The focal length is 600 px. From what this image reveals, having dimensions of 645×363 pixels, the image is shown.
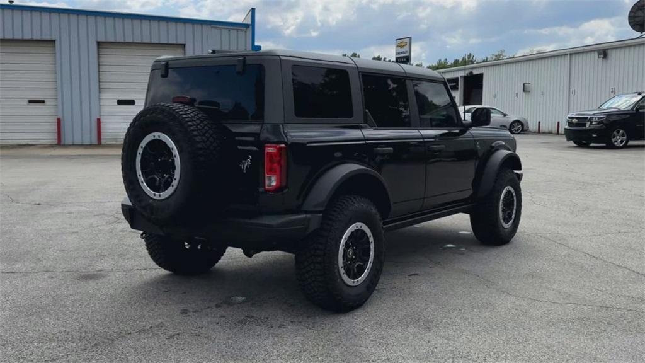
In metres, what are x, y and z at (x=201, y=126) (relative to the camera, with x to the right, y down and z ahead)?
(-0.79, -0.36, 3.94)

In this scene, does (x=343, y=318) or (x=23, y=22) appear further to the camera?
(x=23, y=22)

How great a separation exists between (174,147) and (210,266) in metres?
1.79

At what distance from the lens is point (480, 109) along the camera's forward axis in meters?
5.88

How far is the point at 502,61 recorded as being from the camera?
34.7 m

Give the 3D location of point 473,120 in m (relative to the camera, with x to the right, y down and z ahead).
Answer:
(1.50, -0.61, 5.96)

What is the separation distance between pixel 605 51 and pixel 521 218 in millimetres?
22275

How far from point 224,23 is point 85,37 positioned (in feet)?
15.2

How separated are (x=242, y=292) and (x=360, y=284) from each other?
1037mm

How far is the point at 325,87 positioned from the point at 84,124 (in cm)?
1750

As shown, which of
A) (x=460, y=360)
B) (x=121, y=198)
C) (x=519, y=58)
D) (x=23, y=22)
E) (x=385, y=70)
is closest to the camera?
(x=460, y=360)

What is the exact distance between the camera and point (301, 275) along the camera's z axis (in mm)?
4207

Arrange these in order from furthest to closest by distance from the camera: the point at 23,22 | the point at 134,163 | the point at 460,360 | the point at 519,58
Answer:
the point at 519,58
the point at 23,22
the point at 134,163
the point at 460,360

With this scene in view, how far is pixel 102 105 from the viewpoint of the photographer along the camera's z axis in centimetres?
2027

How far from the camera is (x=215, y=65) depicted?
4484mm

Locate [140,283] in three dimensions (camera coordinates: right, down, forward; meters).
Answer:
(-1.54, 0.86, 5.07)

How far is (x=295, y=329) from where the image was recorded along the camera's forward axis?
13.3 feet

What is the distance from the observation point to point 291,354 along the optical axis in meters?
3.63

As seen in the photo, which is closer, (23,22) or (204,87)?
(204,87)

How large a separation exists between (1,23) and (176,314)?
60.4 feet

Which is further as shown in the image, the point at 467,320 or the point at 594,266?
the point at 594,266

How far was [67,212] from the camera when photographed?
827 cm

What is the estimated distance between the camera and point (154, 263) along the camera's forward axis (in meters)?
5.74
